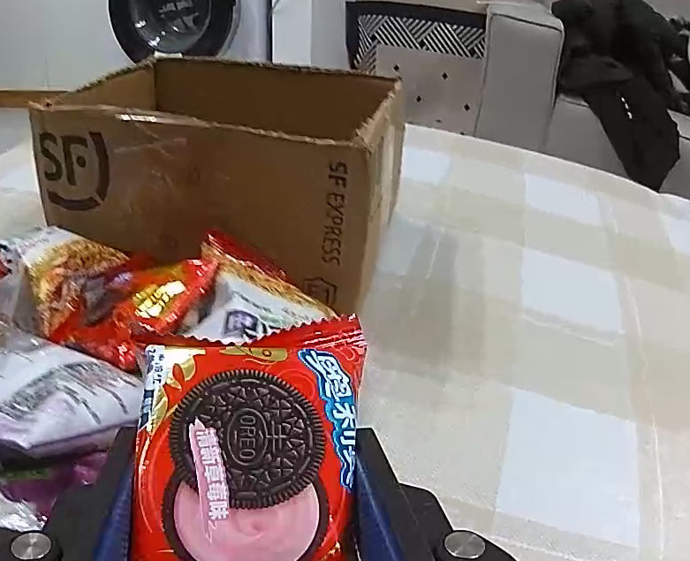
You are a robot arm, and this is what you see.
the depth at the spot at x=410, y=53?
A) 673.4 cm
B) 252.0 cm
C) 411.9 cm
B
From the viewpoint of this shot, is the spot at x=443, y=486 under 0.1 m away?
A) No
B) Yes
A
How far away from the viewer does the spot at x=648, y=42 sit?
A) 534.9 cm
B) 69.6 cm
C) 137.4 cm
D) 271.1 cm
C
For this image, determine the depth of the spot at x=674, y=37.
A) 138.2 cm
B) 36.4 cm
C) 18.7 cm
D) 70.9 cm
A
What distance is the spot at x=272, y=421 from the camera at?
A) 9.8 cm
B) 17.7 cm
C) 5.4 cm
A
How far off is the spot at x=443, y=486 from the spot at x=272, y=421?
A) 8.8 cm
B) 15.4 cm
B
